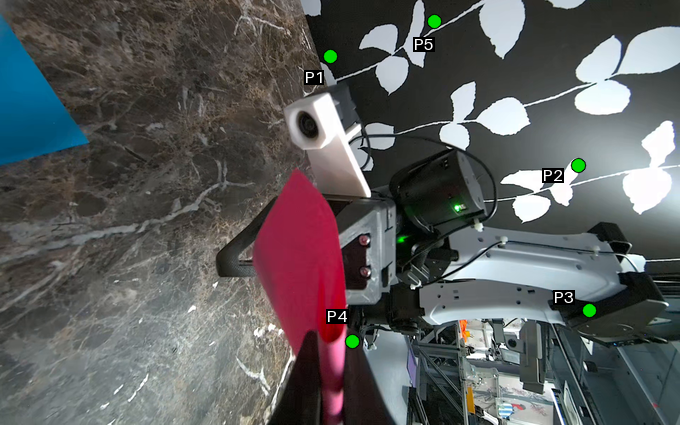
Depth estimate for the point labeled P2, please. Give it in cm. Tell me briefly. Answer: It's 55.0cm away.
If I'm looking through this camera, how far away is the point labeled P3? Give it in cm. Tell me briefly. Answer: The point labeled P3 sits about 28.0cm away.
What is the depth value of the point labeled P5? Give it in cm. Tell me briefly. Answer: I'd estimate 51.7cm.
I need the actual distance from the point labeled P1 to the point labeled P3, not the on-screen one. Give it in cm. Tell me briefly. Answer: The distance is about 66.0cm.
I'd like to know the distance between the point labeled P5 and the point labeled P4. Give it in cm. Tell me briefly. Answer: Looks like 63.9cm.
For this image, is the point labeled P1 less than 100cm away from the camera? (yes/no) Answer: yes
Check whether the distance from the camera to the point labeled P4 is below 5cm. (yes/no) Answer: no
